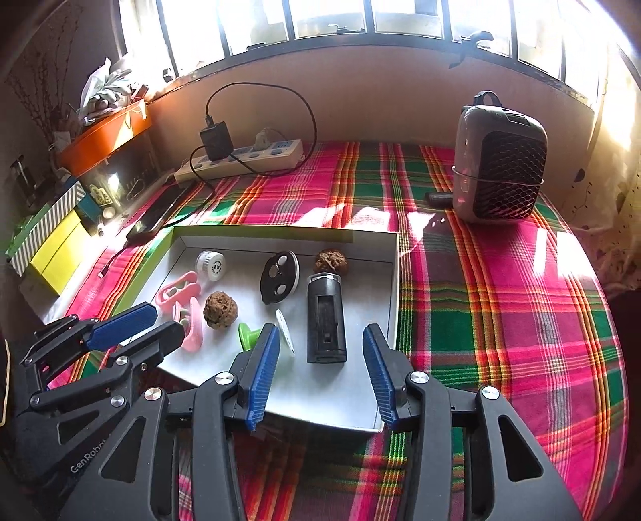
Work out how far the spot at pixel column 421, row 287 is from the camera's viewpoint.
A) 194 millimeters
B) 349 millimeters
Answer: A
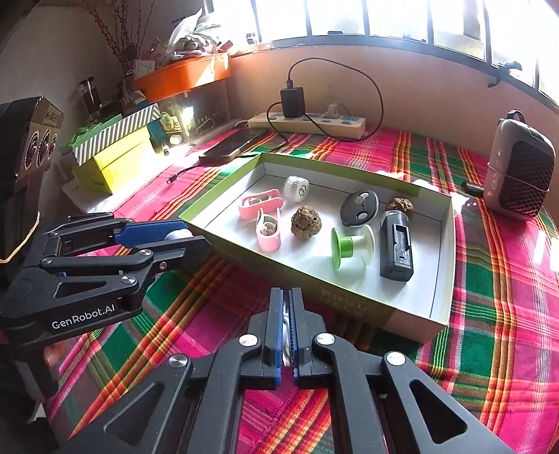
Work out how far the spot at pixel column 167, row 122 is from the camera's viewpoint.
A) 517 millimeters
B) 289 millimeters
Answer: A
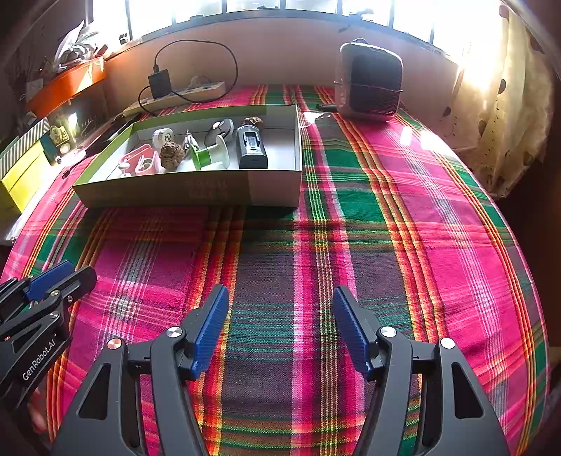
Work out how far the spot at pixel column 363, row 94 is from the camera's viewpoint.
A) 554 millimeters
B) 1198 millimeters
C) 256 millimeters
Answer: C
